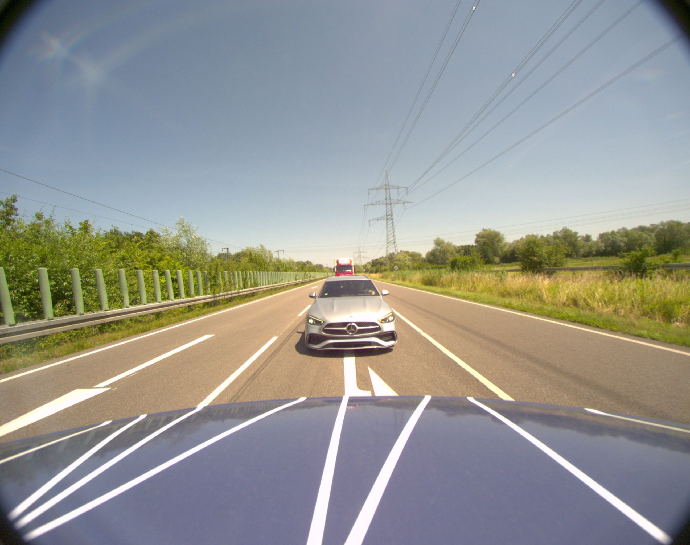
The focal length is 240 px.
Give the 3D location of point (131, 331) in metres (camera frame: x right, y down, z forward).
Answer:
(-6.97, 1.82, 7.87)

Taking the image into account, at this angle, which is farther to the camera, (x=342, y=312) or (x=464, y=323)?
(x=464, y=323)

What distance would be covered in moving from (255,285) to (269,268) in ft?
37.4

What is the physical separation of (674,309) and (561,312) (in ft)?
7.48

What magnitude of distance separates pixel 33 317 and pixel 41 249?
1947mm

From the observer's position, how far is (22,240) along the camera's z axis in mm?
7856

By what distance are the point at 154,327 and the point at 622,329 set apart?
1313 centimetres

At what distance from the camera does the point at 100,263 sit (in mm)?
9763

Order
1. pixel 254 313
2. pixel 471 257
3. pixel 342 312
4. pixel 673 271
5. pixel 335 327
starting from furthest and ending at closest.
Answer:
1. pixel 471 257
2. pixel 673 271
3. pixel 254 313
4. pixel 342 312
5. pixel 335 327

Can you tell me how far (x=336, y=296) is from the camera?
686cm

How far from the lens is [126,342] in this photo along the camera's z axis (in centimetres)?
672

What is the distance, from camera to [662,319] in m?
6.38

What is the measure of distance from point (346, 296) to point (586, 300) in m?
8.52

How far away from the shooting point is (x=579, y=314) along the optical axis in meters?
7.01

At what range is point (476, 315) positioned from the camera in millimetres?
8533

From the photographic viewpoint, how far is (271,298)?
17.4 meters

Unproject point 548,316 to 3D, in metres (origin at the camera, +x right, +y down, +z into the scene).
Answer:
(6.27, 1.27, 7.51)

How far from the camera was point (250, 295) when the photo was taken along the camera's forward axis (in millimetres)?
16848

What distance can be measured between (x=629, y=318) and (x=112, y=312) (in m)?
15.4

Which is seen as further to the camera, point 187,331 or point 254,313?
point 254,313

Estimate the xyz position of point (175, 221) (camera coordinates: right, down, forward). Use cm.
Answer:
(-1081, -340, 1529)

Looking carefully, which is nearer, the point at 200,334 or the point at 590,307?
the point at 200,334

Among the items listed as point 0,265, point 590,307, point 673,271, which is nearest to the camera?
point 0,265
